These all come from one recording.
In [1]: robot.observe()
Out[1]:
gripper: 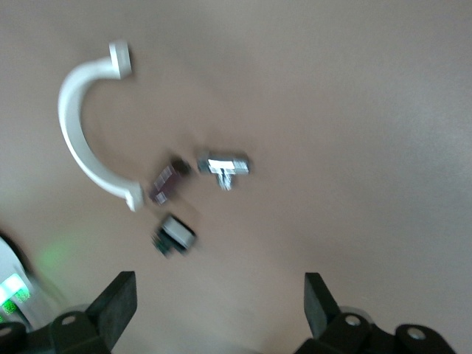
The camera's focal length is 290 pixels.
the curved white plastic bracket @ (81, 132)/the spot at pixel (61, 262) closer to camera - The curved white plastic bracket @ (81, 132).
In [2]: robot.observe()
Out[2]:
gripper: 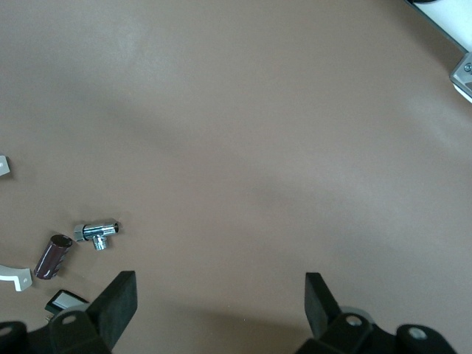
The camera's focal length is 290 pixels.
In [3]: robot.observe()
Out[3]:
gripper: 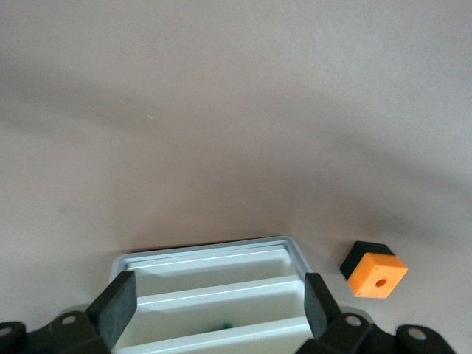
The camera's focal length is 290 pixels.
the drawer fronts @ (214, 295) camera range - 39.7cm.
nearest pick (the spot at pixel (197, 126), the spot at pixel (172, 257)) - The spot at pixel (197, 126).
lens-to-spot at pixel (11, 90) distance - 31.2cm.
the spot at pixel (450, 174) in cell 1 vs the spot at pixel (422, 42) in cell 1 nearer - The spot at pixel (422, 42) in cell 1.
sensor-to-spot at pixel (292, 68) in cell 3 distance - 35.2cm.
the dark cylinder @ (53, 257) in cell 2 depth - 41.0cm.
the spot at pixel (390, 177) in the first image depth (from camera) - 30.8cm.
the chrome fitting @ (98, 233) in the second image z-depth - 40.9cm.
